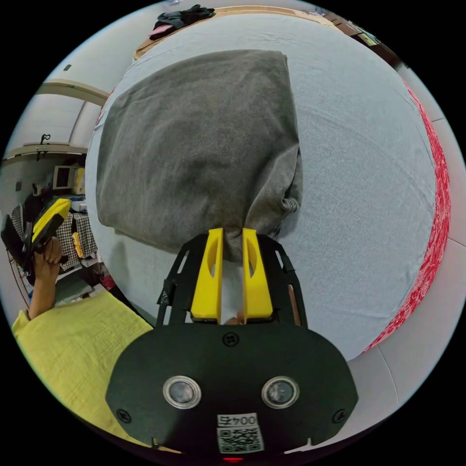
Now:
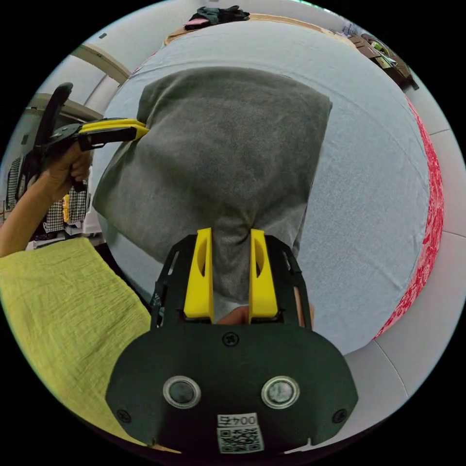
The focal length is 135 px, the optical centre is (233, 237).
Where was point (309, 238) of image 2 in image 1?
hidden
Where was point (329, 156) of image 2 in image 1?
[301, 232]
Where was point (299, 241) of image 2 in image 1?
hidden
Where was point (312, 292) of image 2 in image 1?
hidden
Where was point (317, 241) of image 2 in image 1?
hidden
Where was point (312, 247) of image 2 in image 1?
hidden
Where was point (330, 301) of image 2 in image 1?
hidden
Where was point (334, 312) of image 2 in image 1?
hidden
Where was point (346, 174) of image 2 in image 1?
[320, 247]
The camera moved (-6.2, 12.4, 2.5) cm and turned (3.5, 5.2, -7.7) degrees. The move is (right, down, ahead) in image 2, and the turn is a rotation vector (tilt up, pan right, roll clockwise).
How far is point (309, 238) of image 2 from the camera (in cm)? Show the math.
Same point in image 1: hidden, so can't triangulate
Depth by eye ≈ 15.8 cm
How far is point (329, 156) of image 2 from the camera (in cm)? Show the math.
Same point in image 1: (301, 232)
Lens distortion: too large to triangulate
Depth by eye ≈ 13.7 cm
